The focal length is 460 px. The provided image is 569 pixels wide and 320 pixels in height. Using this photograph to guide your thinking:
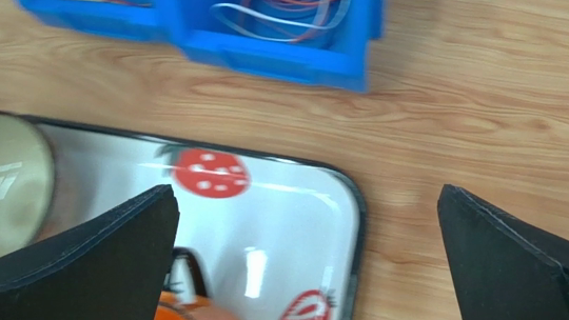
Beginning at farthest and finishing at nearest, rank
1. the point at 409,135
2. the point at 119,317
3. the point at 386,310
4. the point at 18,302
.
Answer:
the point at 409,135, the point at 386,310, the point at 119,317, the point at 18,302

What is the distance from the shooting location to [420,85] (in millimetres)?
355

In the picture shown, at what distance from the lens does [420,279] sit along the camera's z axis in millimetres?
316

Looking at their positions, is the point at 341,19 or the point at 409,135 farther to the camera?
the point at 341,19

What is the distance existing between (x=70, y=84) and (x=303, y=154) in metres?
0.238

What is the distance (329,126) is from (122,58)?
0.210 metres

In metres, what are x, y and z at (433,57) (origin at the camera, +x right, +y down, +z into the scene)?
(0.122, -0.084, 0.360)

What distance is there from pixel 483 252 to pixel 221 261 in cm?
26.3

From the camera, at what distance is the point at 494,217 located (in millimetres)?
108

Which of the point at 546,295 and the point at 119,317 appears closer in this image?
the point at 546,295

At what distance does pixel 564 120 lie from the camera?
323 mm

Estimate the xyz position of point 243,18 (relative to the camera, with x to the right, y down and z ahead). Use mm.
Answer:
(-34, -123, 390)

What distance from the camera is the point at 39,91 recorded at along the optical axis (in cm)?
43.9

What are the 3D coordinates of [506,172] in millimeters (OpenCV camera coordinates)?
(163, 9, 323)

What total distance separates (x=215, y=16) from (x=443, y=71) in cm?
18.9

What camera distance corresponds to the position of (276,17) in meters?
0.387

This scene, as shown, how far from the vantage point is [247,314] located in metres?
0.332

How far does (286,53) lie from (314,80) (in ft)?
0.106

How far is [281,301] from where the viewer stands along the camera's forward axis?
0.328 metres

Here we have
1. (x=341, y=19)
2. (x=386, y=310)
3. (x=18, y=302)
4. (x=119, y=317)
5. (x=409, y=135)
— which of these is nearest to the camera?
(x=18, y=302)

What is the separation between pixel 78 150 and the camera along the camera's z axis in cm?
40.3

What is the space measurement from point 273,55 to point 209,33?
0.057 m
